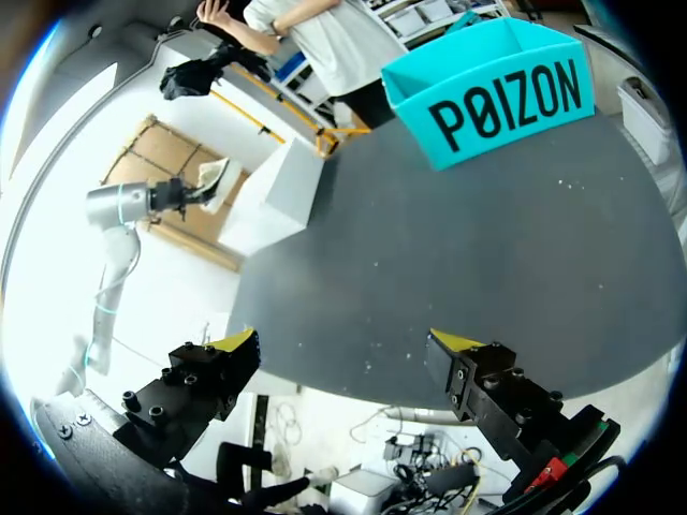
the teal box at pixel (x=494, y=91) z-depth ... 0.214m
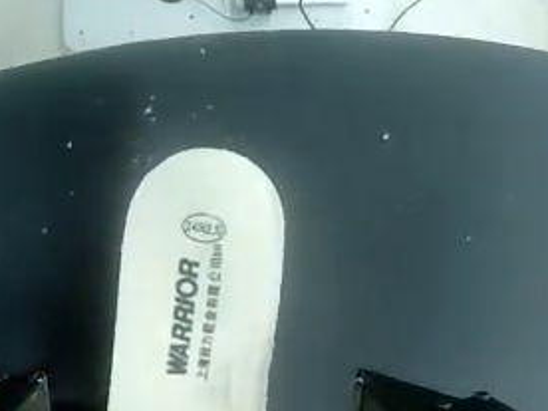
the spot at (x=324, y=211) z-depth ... 0.306m
